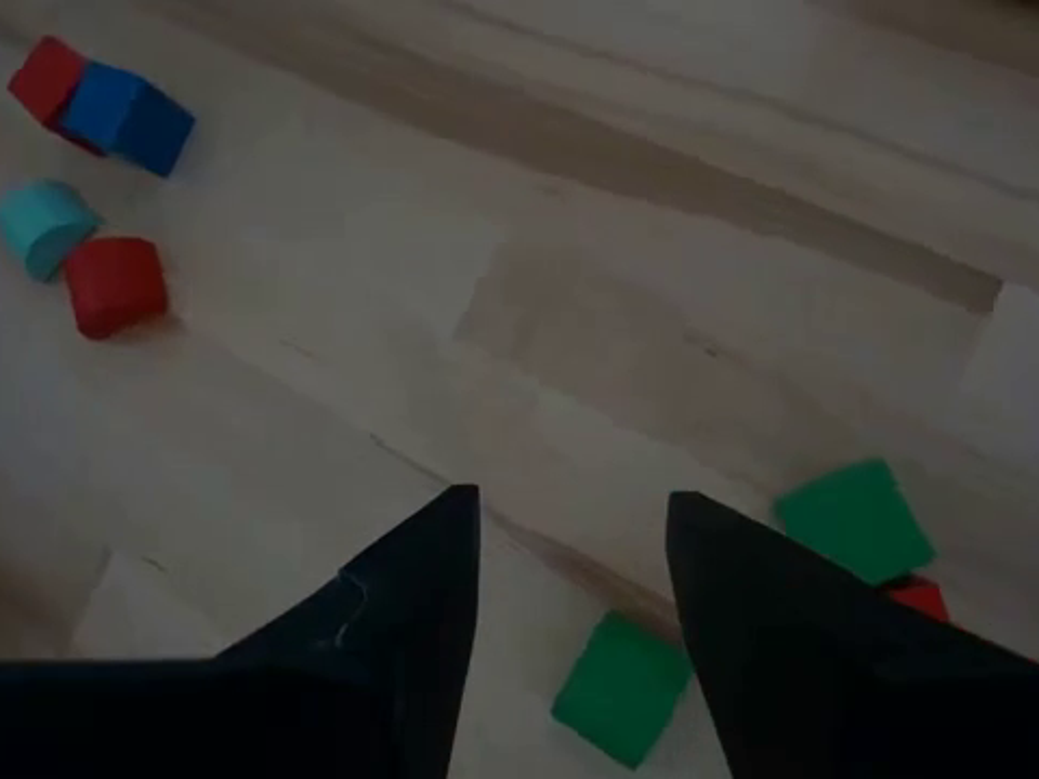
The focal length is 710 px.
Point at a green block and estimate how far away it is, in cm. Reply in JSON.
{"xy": [626, 682], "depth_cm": 20.9}
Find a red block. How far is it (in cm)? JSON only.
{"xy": [115, 282], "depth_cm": 27.8}
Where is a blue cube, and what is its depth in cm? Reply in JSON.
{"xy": [126, 117], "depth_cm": 27.4}
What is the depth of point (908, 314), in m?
0.220
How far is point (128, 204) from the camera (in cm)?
30.4
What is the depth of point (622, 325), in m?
0.242
